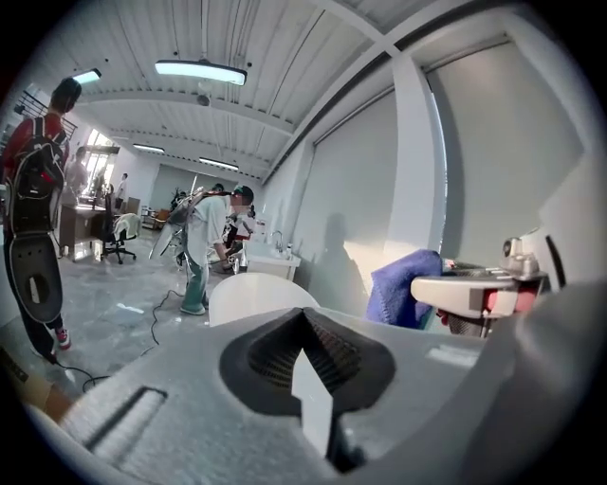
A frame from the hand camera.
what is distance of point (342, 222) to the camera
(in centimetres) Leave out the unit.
122.9
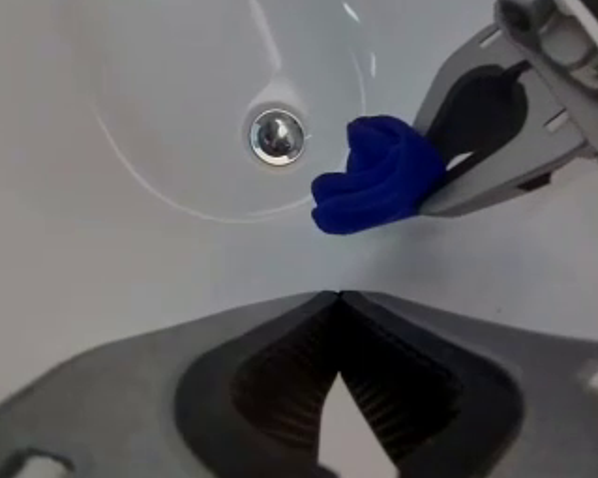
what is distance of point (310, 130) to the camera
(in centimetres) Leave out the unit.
30.5
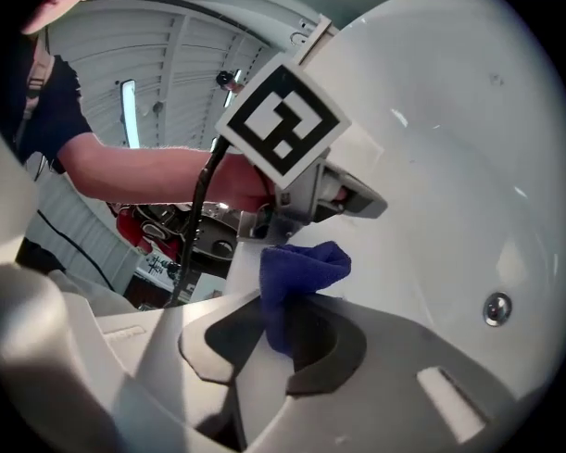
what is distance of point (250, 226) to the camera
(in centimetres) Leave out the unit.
17.5
